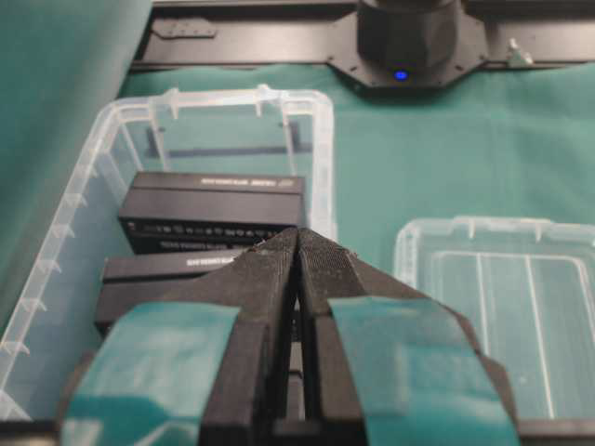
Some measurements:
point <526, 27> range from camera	79.1 cm.
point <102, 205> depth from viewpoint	45.3 cm.
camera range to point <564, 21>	79.3 cm.
